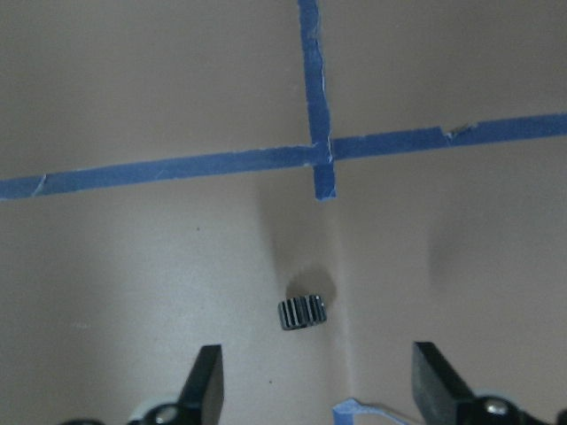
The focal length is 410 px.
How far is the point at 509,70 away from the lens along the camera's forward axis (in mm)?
182

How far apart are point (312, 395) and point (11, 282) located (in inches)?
6.44

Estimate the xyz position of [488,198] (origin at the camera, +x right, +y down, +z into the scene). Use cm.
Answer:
(9.4, -0.6, 19.0)

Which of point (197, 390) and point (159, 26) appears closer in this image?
point (197, 390)

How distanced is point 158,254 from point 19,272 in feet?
0.241

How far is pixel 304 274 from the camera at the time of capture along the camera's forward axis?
20.0 cm

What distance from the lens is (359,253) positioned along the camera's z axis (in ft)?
0.646

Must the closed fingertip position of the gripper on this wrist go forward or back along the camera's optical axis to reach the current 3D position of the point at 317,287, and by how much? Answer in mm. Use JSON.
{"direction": "forward", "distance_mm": 40}

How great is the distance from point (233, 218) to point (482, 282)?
0.401 ft

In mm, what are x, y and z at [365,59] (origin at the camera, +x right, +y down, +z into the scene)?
(36, -69, 186)

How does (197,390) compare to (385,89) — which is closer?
(197,390)

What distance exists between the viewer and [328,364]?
0.205 m

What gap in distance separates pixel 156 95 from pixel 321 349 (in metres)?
0.146

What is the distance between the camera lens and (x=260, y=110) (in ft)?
0.628

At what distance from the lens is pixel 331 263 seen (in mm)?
198

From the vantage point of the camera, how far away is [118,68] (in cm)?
19.3

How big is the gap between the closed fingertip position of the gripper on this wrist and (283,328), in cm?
4.3

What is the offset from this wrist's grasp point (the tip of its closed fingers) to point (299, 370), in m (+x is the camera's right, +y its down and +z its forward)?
(-0.004, 0.021, 0.046)

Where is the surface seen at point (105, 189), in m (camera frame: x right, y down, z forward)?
(-0.087, -0.011, 0.201)

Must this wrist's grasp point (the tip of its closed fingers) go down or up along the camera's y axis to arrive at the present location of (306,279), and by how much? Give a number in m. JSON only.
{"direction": "up", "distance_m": 0.025}

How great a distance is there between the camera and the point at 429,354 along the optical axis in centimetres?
13.7

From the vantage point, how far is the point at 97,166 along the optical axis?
20.0 cm

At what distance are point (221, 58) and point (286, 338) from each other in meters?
0.137

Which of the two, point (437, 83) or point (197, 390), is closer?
point (197, 390)

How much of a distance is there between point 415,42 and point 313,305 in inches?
5.09
